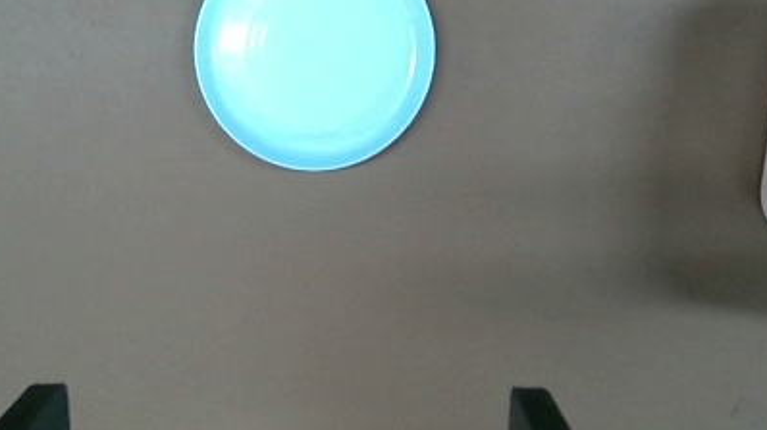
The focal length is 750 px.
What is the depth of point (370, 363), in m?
0.613
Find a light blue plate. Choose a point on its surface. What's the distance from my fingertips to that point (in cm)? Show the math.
Where the fingertips would meet: pixel (288, 429), depth ~ 16.4 cm
Light blue plate: pixel (315, 47), depth ~ 58.9 cm
Forward = object depth - fingertip depth = 58.9 - 16.4 = 42.5 cm
Right of the fingertips ~ -0.6 cm
Down from the fingertips ~ -14.1 cm
Straight-line distance = sqrt(forward**2 + right**2 + down**2) = sqrt(42.5**2 + (-0.6)**2 + (-14.1)**2) = 44.8 cm
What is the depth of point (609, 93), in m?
0.594
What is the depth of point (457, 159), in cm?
60.0
